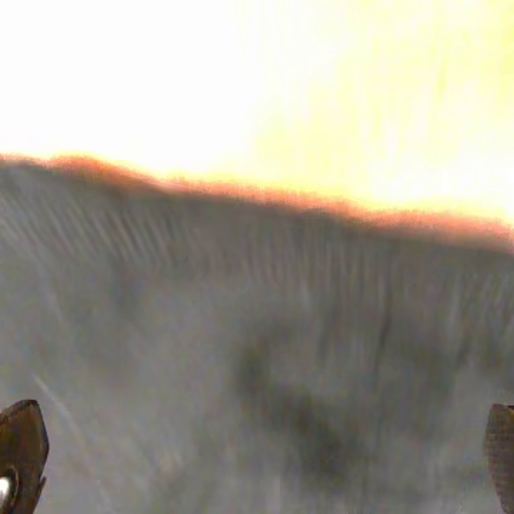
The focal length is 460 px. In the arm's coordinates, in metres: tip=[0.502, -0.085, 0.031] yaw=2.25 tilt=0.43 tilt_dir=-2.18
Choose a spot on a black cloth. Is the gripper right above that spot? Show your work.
Black cloth: at (266, 354)
Spot straight below the gripper: (292, 374)
Gap right in the image ≈ -0.008 m
Gap up in the image ≈ 0.005 m
Image right, in the arm's axes = (cos(yaw), sin(yaw)) = (cos(2.25), sin(2.25)) = (-0.628, 0.778)
Image up, in the arm's axes = (-sin(yaw), cos(yaw)) = (-0.778, -0.628)
Move = gap right × image right + gap up × image up = -0.008 × (-0.628, 0.778) + 0.005 × (-0.778, -0.628) = (0.001, -0.009) m
New position = tip + move = (0.502, -0.085) + (0.001, -0.009) = (0.503, -0.094) m
Distance to move = √(0.001² + (-0.009)²) = 0.009 m
Lined up (within 0.02 m)? 0.009 < 0.02, so yes
